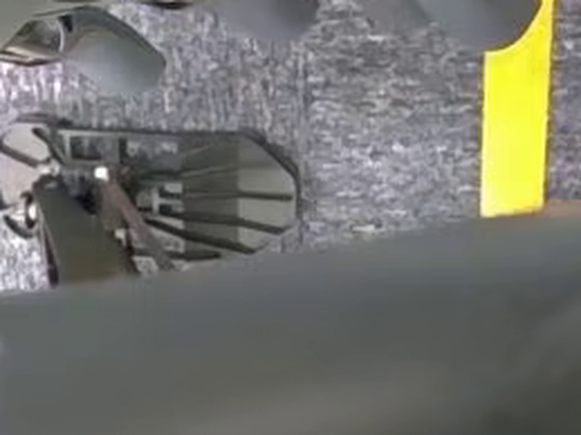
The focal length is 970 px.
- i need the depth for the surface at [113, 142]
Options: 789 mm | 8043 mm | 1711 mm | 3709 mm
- 789 mm
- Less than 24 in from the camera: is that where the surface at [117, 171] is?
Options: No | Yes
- No
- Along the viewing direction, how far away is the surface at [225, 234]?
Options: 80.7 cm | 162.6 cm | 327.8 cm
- 80.7 cm
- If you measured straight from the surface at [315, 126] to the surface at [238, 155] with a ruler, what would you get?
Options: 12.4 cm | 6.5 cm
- 6.5 cm
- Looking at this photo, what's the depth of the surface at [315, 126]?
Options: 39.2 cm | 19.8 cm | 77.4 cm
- 77.4 cm
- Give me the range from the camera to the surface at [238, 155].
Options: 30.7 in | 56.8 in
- 30.7 in
